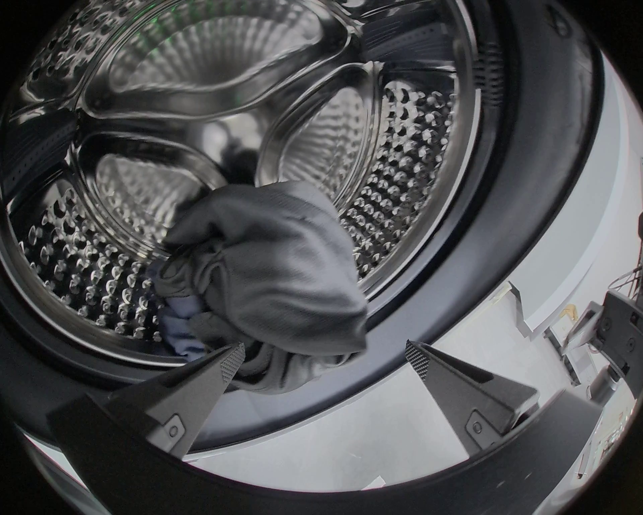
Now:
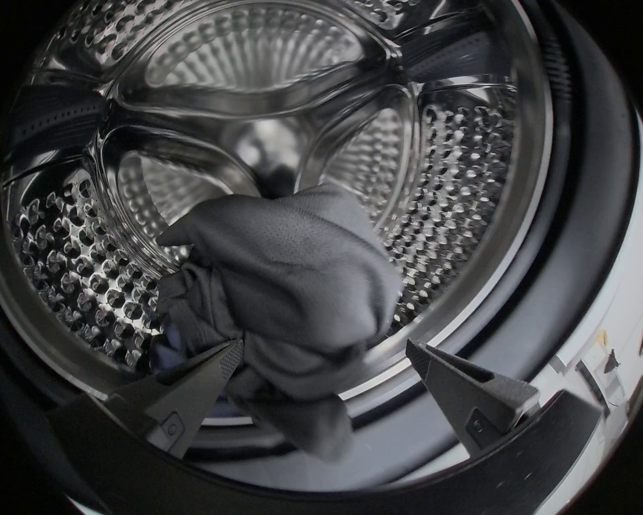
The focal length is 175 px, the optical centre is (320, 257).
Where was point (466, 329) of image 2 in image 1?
[393, 287]
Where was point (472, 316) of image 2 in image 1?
[399, 278]
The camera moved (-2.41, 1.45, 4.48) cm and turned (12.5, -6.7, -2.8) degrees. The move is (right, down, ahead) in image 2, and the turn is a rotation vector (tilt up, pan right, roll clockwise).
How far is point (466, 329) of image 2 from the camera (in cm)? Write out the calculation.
Same point in image 1: (393, 287)
Lens distortion: too large to triangulate
Depth by eye ≈ 11.1 cm
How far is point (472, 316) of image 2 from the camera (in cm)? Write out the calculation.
Same point in image 1: (399, 278)
Lens distortion: too large to triangulate
Depth by eye ≈ 11.1 cm
